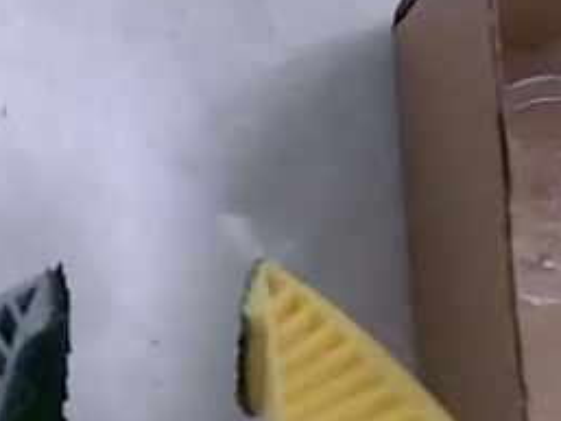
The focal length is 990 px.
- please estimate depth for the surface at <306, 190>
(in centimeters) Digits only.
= 15.8
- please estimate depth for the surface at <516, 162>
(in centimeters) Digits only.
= 15.9
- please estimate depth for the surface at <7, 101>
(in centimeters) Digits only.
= 15.0
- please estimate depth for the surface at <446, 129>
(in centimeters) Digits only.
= 13.5
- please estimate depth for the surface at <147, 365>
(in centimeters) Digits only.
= 15.1
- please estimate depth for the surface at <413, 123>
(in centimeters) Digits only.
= 15.2
